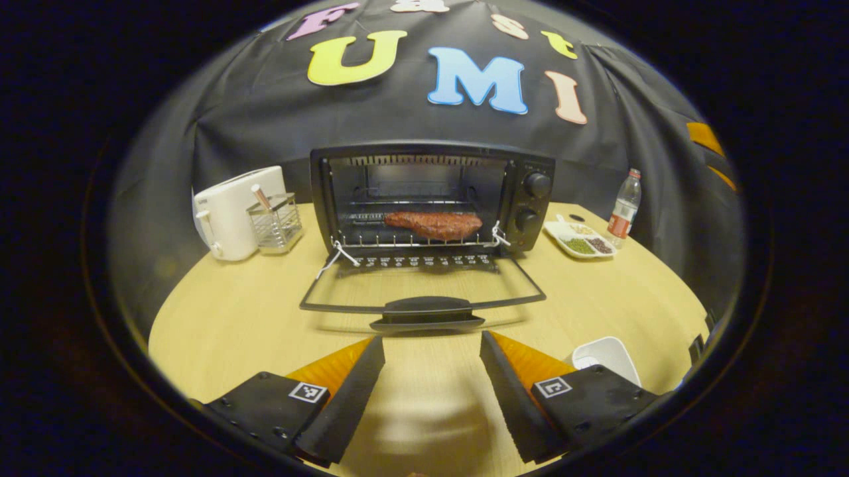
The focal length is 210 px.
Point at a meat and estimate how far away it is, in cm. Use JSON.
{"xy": [438, 226], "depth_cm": 28.9}
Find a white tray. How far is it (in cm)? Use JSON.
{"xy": [561, 230], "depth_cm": 43.6}
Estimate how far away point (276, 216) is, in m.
0.335
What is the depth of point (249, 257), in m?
0.351
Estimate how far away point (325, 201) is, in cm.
28.6
